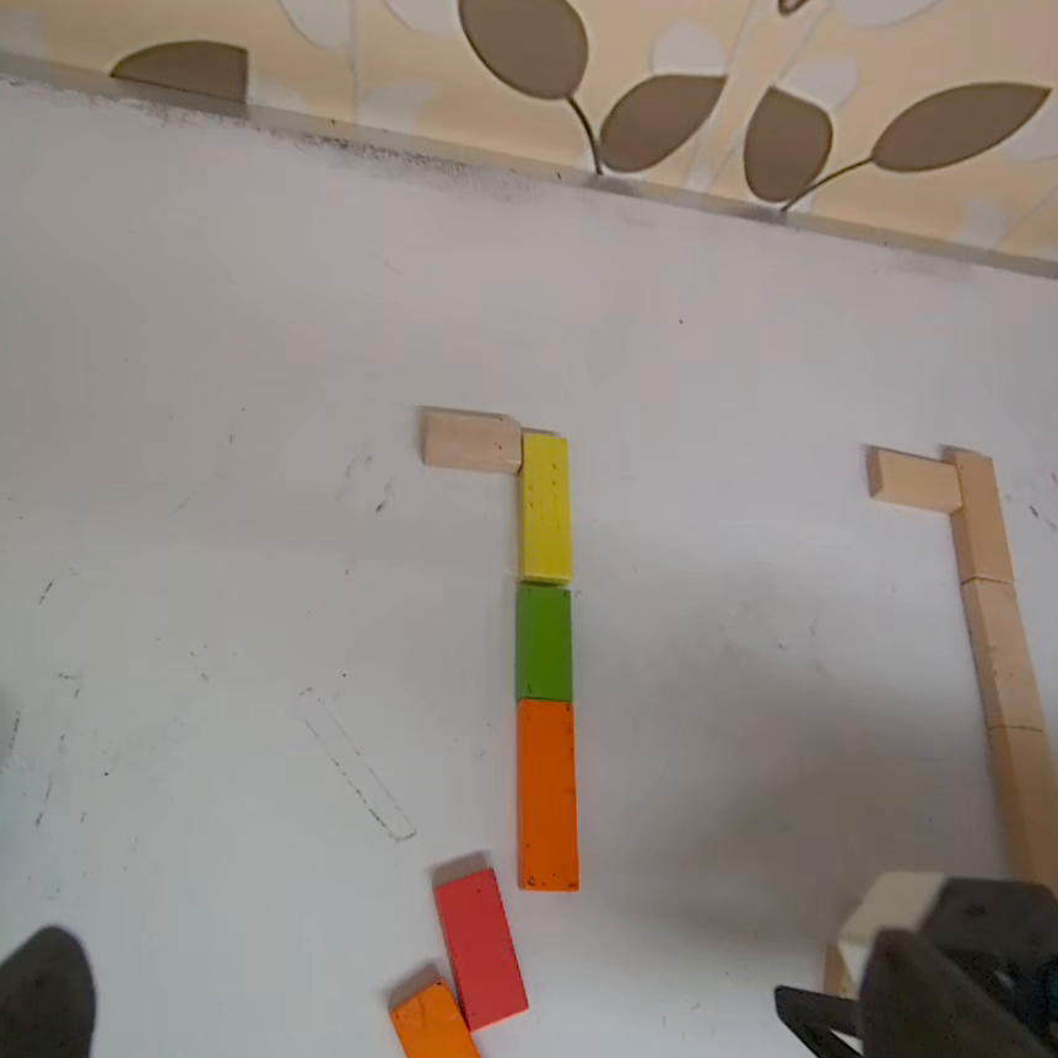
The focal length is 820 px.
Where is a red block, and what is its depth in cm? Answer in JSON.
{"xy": [470, 901], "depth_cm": 40.1}
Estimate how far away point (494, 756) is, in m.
0.436
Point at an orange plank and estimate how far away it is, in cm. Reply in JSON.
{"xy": [543, 717], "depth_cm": 43.8}
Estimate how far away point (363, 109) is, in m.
0.605
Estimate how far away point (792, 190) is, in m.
0.642
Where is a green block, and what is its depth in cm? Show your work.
Location: (543, 605)
Edge pixels: (544, 584), (546, 699)
Apparent span = sqrt((546 - 544)^2 + (699 - 584)^2) = 115 px
Physical span ≈ 6.0 cm
Depth = focal length * physical span / apparent span = 820 * 6.0 / 115 = 42.8 cm
